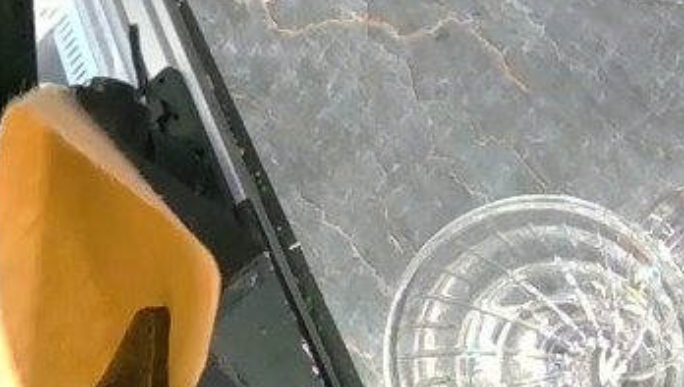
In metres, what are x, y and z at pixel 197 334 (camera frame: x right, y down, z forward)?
(-0.021, 0.020, 0.119)

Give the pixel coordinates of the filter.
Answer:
[89,248]

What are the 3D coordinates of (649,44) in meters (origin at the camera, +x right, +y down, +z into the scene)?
(0.167, -0.083, 0.515)

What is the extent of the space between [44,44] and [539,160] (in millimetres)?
519

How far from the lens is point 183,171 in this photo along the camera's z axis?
2.105 ft

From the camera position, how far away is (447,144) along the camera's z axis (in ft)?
1.85

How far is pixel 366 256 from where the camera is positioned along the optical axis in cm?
57.8

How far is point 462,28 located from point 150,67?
0.28 m

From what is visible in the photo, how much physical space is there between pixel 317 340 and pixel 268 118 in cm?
17.5

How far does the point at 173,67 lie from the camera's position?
2.317ft

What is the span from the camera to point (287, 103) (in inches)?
25.27

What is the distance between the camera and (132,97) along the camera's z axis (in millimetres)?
572

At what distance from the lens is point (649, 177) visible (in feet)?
1.63

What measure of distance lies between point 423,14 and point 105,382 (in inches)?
20.47

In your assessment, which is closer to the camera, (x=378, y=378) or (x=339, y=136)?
(x=378, y=378)

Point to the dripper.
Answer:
(551,336)

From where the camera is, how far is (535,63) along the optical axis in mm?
548
